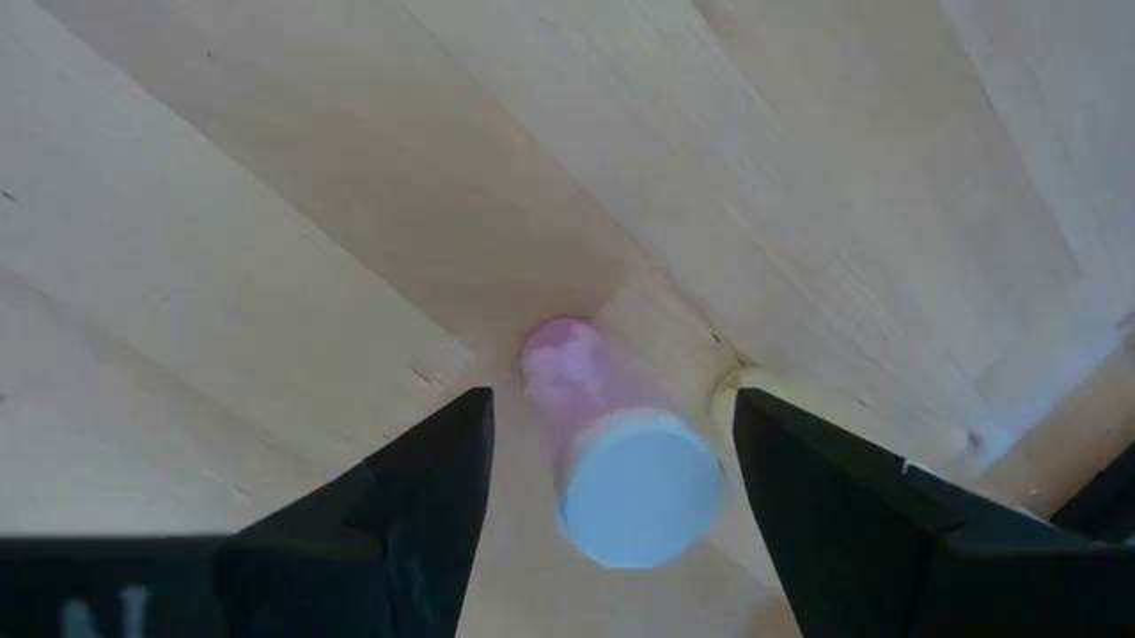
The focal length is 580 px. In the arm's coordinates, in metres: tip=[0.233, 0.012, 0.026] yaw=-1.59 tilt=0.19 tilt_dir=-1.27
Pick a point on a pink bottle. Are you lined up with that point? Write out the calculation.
Pink bottle: at (641, 477)
Where the gripper would land: (621, 414)
Offset right in the picture ~ -0.003 m
Offset up in the picture ~ 0.000 m
Picture right, in the arm's axes = (cos(yaw), sin(yaw)) = (cos(-1.59), sin(-1.59)) = (-0.019, -1.000)
Picture up, in the arm's axes = (-sin(yaw), cos(yaw)) = (1.000, -0.019)
Move = offset right * picture right + offset up * picture up = -0.003 * (-0.019, -1.000) + 0.000 * (1.000, -0.019) = (0.000, 0.003) m
Target = tip + move = (0.233, 0.012) + (0.000, 0.003) = (0.233, 0.015) m
Distance to move = sqrt(0.000**2 + 0.003**2) = 0.003 m
Lined up (within 0.02 m)? 0.003 < 0.02, so yes
